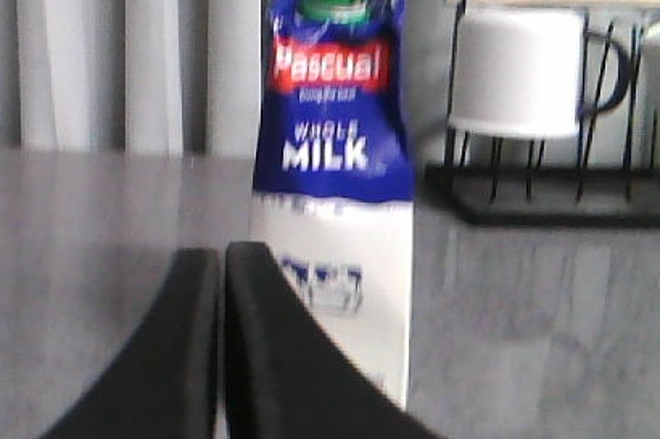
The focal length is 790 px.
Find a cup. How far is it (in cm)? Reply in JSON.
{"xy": [519, 55], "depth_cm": 57.4}
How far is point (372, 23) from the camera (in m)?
0.326
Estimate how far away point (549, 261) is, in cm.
55.4
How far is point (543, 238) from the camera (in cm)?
59.5
